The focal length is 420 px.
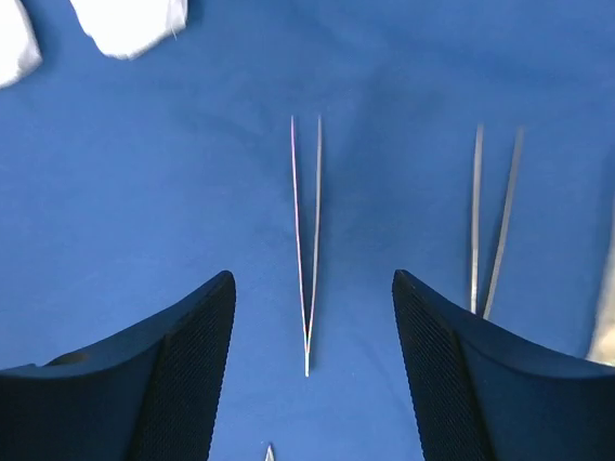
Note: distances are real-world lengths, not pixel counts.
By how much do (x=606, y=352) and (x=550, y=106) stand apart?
0.389 feet

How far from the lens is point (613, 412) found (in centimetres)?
4.4

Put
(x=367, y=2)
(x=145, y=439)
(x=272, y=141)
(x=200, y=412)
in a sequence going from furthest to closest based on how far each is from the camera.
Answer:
(x=272, y=141) > (x=367, y=2) > (x=200, y=412) > (x=145, y=439)

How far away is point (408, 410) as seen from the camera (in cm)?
22.0

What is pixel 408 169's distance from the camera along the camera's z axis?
7.20 inches

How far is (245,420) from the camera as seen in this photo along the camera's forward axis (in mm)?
231

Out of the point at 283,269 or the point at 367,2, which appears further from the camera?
the point at 283,269

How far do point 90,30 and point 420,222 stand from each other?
0.160 metres

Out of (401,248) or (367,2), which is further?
(401,248)

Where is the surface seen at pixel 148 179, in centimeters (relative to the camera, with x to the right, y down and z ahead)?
(-7.4, -2.4, 19.6)

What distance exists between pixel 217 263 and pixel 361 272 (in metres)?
0.070

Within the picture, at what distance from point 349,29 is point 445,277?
0.118m

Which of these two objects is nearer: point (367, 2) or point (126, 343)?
point (126, 343)

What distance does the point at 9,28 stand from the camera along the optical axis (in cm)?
16.8

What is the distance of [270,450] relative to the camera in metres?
0.235

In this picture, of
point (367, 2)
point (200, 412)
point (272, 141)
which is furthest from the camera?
point (272, 141)

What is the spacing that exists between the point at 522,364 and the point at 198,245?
162mm

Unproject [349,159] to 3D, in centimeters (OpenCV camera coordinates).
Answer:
(1.8, -3.1, 18.4)

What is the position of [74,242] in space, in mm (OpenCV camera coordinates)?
(-116, 6, 210)

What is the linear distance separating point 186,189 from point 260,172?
0.036 meters

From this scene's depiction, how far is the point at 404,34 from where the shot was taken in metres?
0.166

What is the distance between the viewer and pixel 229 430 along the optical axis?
234 mm

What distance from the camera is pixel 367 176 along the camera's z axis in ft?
0.609
